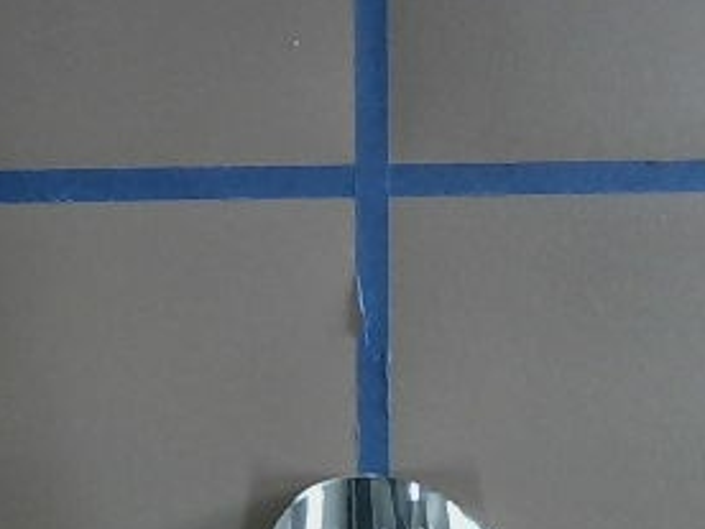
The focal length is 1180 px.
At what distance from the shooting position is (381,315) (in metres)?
0.370

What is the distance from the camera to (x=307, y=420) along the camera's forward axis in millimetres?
368

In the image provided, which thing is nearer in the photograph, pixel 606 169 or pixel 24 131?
pixel 24 131

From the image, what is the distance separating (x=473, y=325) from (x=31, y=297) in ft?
0.450

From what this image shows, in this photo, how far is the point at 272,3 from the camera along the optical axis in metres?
0.361

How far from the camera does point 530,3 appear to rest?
37.2cm

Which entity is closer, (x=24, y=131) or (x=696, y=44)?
(x=24, y=131)

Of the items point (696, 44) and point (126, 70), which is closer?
point (126, 70)

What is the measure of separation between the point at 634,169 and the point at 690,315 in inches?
1.95

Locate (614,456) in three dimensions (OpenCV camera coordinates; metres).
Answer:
(0.082, 0.061, 0.381)

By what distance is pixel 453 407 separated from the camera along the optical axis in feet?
1.227

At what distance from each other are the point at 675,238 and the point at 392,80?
0.337 feet

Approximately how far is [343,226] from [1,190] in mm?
105

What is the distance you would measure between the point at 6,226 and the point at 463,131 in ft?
0.472

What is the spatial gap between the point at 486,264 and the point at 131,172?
11.4 centimetres

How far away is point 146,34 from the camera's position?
35.6cm

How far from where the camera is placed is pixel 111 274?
358 millimetres

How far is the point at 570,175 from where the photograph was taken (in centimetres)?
37.6

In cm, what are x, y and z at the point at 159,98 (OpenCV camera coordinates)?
(-5.9, -5.1, 35.7)

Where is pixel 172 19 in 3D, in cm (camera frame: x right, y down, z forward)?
(-5.5, -7.5, 35.7)

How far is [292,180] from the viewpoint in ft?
1.194
